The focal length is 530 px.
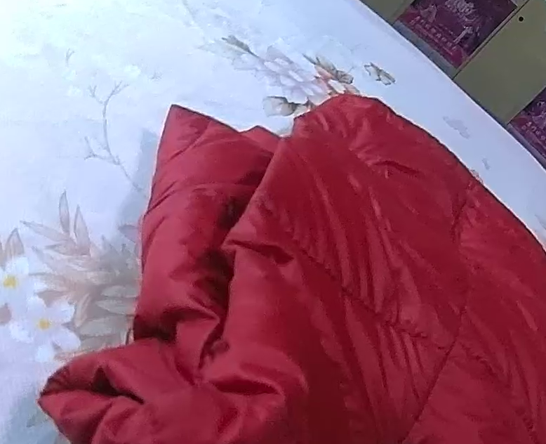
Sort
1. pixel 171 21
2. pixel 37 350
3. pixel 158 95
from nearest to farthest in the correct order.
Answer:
pixel 37 350
pixel 158 95
pixel 171 21

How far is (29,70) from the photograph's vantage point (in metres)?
0.21

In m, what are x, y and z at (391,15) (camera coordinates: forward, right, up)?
(2.366, 0.538, 1.025)

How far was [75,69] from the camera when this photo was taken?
23.2 centimetres

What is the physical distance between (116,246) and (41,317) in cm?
4.3

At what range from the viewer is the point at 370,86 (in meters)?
0.46

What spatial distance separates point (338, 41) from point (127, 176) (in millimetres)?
360

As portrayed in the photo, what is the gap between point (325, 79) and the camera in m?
0.40

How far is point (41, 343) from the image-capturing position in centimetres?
13.2

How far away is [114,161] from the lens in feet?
0.66

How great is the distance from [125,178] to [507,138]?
1.901 feet

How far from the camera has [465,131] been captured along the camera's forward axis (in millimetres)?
550

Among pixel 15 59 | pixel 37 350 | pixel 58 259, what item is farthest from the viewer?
pixel 15 59

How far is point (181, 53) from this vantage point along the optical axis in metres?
0.30

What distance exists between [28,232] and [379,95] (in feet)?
1.19

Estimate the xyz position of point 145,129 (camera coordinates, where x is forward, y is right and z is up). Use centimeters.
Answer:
(22.6, -5.6, 4.2)

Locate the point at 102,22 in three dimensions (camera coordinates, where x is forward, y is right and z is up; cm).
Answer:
(28.0, -10.0, 12.0)

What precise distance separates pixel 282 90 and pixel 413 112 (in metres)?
0.19

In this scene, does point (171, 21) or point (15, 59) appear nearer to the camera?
point (15, 59)

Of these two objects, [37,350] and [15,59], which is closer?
[37,350]

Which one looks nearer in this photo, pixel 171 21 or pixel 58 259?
pixel 58 259

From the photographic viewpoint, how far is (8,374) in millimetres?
120

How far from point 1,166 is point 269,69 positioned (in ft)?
0.73
